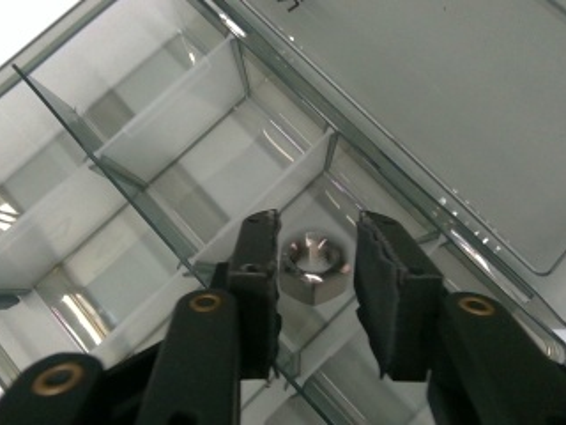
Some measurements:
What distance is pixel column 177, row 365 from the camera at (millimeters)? 54
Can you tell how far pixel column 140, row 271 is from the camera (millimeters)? 161
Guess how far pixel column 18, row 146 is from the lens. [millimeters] 162
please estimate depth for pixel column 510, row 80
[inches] 6.6
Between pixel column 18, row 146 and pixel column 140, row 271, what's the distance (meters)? 0.075
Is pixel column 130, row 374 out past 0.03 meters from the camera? Yes
